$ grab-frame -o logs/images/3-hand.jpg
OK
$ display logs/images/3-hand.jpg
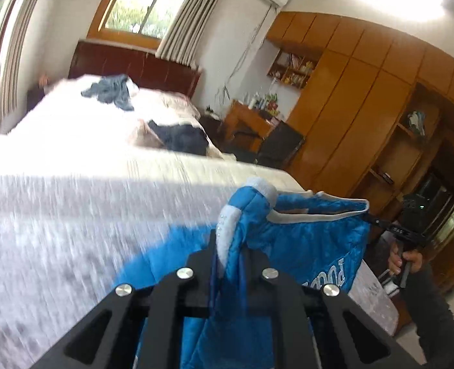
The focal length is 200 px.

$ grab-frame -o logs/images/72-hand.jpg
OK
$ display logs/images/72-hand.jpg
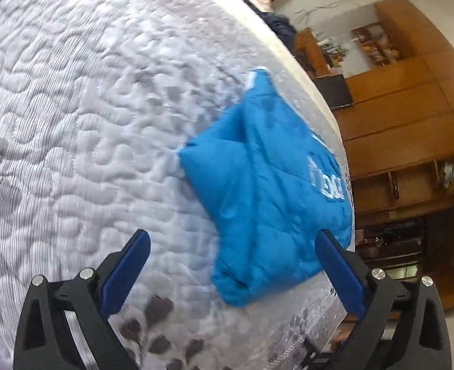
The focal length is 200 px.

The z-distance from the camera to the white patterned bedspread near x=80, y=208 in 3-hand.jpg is 0.35 m.
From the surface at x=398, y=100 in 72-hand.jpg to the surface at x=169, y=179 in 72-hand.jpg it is 2.29 m.
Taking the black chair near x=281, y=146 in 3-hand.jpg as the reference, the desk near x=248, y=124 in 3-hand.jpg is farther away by 0.63 m.
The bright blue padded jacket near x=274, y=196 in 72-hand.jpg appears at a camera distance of 0.21 m.
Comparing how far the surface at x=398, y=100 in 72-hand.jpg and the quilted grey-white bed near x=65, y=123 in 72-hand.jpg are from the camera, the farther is the surface at x=398, y=100 in 72-hand.jpg.
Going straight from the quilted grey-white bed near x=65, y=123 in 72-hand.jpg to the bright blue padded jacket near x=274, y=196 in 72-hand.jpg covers 0.21 m.
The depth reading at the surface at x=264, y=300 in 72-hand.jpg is 0.25 m.
